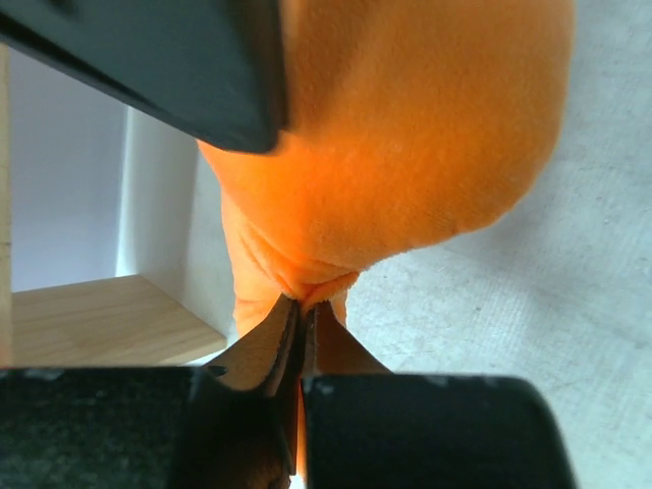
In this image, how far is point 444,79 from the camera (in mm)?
81

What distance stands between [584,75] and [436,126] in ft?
0.660

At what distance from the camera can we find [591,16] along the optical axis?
0.721ft

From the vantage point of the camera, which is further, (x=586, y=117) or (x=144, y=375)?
(x=586, y=117)

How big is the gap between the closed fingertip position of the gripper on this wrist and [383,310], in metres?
0.184

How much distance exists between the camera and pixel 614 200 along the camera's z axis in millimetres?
222

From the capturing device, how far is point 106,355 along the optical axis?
1.238ft

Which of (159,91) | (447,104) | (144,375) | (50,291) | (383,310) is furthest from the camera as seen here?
(50,291)

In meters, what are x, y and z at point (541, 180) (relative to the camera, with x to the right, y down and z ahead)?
(0.133, -0.042, 0.243)

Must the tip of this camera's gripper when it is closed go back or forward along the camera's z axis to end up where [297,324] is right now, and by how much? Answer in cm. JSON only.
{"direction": "back", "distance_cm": 4.1}

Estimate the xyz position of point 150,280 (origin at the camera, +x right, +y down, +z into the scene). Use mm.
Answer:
(-237, 43, 545)

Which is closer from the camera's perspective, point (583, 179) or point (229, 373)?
point (229, 373)

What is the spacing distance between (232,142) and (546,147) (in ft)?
0.215

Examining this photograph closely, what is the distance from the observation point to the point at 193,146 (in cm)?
45.4

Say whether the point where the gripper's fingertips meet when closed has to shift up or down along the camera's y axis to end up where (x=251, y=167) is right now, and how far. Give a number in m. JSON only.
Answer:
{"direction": "up", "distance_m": 0.037}

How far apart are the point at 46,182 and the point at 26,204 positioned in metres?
0.036

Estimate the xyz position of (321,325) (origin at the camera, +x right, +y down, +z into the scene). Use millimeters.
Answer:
(-1, 20, 103)

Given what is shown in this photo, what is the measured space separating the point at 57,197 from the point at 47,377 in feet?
1.966

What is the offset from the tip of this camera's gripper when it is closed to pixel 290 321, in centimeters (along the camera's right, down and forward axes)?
(-0.4, 0.2, -4.2)

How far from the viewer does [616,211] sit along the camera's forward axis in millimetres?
222

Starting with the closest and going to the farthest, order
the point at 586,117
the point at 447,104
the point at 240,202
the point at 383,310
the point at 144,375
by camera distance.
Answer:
the point at 144,375 → the point at 447,104 → the point at 240,202 → the point at 586,117 → the point at 383,310

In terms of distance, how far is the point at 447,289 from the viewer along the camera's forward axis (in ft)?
0.944

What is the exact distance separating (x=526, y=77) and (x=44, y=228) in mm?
612

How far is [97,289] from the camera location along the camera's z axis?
0.495 meters

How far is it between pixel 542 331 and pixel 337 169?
0.221m

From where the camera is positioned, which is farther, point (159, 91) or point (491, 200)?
point (491, 200)

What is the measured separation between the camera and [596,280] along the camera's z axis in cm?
23.1
